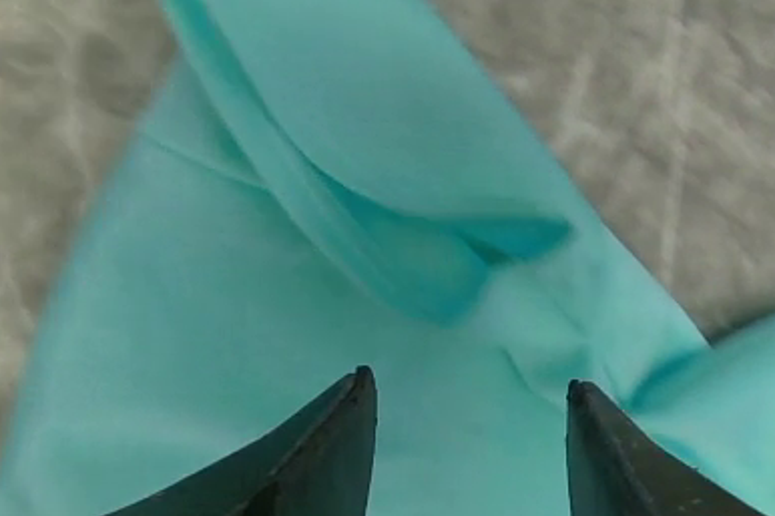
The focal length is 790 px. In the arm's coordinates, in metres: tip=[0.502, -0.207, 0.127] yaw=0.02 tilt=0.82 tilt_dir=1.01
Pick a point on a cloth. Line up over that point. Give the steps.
Cloth: at (332, 201)
Where the gripper would land: (313, 294)
Error right in the image ~ 0.003 m
Error up in the image ~ 0.029 m
Image right, in the arm's axes = (cos(yaw), sin(yaw)) = (cos(0.02), sin(0.02)) = (1.000, 0.020)
Image up, in the arm's axes = (-sin(yaw), cos(yaw)) = (-0.020, 1.000)
Move = error right * image right + error up * image up = 0.003 * (1.000, 0.020) + 0.029 * (-0.020, 1.000) = (0.002, 0.029) m
New position = tip + move = (0.502, -0.207) + (0.002, 0.029) = (0.504, -0.178) m
Length of the move = sqrt(0.002**2 + 0.029**2) = 0.029 m
Lined up already (within 0.02 m)? 0.029 >= 0.02, so no
